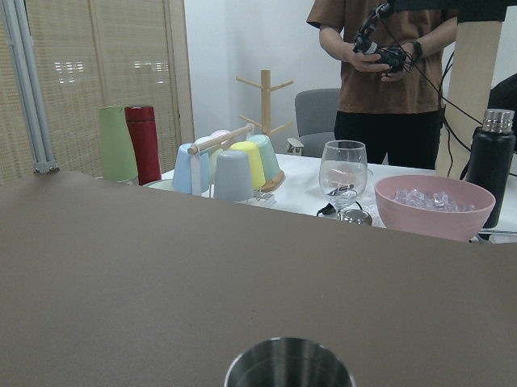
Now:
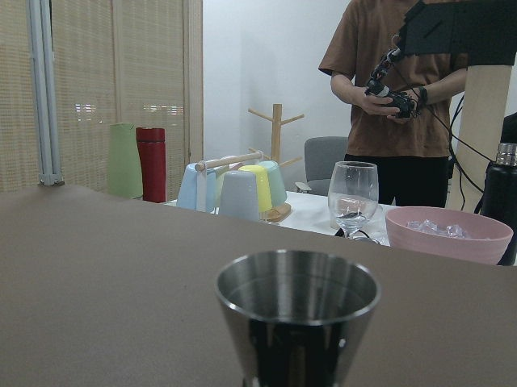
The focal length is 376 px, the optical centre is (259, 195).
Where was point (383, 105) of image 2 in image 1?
[371, 62]
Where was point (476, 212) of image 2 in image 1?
[462, 177]
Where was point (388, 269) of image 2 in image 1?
[375, 254]
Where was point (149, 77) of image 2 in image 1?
[131, 38]
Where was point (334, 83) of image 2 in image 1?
[322, 37]
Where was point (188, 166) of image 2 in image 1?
[180, 148]
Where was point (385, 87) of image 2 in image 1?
[373, 43]
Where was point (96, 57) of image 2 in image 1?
[73, 22]
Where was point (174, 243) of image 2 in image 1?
[175, 236]
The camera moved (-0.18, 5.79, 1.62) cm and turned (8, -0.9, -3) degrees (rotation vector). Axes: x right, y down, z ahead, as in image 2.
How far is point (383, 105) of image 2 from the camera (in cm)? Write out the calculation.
Match in image 1: (371, 62)
Lens distortion: small
Without the rotation = (371, 62) rotated by (-8, 0.9, 3) degrees = (378, 124)
Disparity in y = 124 - 105 = 19 px
Pixels from centre = 124 - 195 = -71 px
Depth = (focal length * move down - pixels from centre * move ahead) / disparity = (376 * 5.79 - (-71) * 1.62) / 19 = (2177.04 - (-115.02)) / 19 = 2292.06 / 19 = 120.6 cm
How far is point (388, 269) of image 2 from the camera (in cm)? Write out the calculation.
Match in image 1: (375, 254)
Lens distortion: small
Without the rotation = (375, 254) rotated by (-8, 0.9, 3) degrees = (381, 316)
Disparity in y = 316 - 269 = 47 px
Pixels from centre = 316 - 195 = 121 px
Depth = (focal length * move down - pixels from centre * move ahead) / disparity = (376 * 5.79 - 121 * 1.62) / 47 = (2177.04 - 196.02) / 47 = 1981.02 / 47 = 42.1 cm
